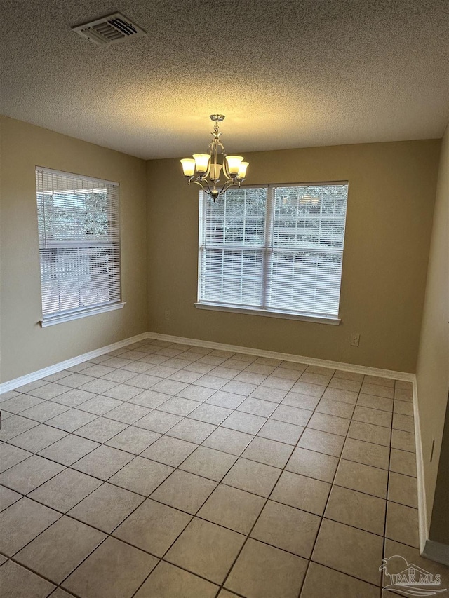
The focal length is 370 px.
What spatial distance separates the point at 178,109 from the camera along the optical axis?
280 cm

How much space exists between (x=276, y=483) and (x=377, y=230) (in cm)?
267

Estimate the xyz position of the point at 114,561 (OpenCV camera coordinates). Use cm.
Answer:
(-48, 116, 164)

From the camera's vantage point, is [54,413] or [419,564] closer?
[419,564]

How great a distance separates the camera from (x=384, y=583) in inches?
62.0

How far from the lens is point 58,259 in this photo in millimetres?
3758

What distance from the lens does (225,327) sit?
466 cm

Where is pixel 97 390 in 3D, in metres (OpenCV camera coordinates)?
(-1.17, 0.84, 3.42)

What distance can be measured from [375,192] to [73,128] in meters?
2.97

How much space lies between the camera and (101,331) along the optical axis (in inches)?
173

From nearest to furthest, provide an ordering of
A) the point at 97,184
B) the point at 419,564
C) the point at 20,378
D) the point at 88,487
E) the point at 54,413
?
the point at 419,564
the point at 88,487
the point at 54,413
the point at 20,378
the point at 97,184

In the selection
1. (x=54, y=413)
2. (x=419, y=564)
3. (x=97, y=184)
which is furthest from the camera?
(x=97, y=184)

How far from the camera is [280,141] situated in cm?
369

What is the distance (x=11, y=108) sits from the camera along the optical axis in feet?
9.51

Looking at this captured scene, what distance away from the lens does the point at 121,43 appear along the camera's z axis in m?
1.87

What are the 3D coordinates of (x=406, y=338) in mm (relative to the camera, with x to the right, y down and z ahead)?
(1838, 397, 3762)

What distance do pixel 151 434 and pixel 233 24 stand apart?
250cm

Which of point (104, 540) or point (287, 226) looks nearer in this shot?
point (104, 540)

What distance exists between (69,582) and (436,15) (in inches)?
111

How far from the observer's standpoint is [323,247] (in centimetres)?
406

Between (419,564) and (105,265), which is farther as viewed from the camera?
(105,265)

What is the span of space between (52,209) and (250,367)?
8.53ft

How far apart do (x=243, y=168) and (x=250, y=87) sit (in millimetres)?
666
